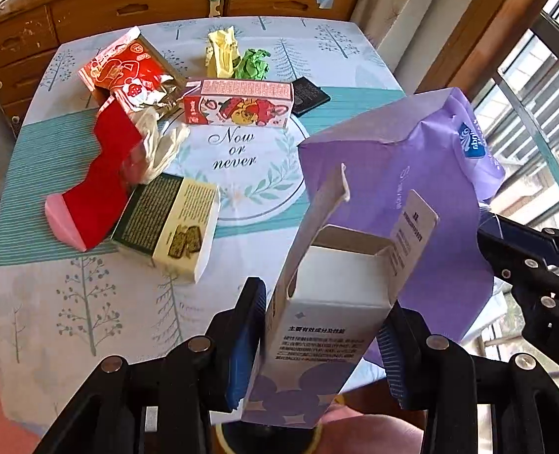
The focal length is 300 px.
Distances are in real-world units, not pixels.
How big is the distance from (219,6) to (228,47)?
0.383 meters

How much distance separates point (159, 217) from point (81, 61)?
1.331 feet

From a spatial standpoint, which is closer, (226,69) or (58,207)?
(58,207)

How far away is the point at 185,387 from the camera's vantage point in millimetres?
65

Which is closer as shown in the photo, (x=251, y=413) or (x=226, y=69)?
(x=251, y=413)

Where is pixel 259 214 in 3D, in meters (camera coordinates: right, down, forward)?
(-0.023, -0.013, 0.337)

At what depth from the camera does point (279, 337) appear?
9.2 cm

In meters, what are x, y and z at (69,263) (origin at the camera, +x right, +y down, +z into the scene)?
(-0.238, 0.044, 0.281)

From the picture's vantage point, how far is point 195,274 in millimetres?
279

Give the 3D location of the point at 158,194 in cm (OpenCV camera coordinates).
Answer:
(-12.7, -3.2, 29.7)

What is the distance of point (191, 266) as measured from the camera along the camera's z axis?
27.4 centimetres

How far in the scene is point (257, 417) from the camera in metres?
0.117

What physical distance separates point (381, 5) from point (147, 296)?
2.464 feet

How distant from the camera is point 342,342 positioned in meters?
0.091

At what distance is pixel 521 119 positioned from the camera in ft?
1.576

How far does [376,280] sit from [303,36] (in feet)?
1.859

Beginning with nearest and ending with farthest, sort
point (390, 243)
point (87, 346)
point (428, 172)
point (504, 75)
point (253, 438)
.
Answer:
point (390, 243) → point (428, 172) → point (87, 346) → point (504, 75) → point (253, 438)

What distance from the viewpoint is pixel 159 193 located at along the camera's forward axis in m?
0.298

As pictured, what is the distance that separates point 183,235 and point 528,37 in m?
0.771

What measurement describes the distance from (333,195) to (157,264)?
0.780 feet

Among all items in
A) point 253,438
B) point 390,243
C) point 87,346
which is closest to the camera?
point 390,243

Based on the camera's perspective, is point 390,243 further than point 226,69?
No

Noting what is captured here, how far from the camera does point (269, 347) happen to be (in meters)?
0.095
